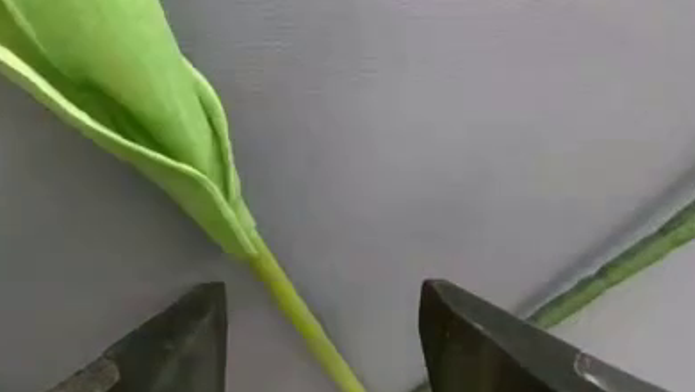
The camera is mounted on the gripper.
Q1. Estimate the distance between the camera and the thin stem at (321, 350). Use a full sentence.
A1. Along the camera's viewing axis, the thin stem at (321, 350) is 120 millimetres out.

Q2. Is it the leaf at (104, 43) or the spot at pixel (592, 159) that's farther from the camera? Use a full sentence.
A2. For the leaf at (104, 43) versus the spot at pixel (592, 159), the deeper object is the spot at pixel (592, 159).

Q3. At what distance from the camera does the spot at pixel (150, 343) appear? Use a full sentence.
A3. In this image, the depth of the spot at pixel (150, 343) is roughly 75 millimetres.

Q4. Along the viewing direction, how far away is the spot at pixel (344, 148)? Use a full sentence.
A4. In this image, the depth of the spot at pixel (344, 148) is roughly 103 millimetres.

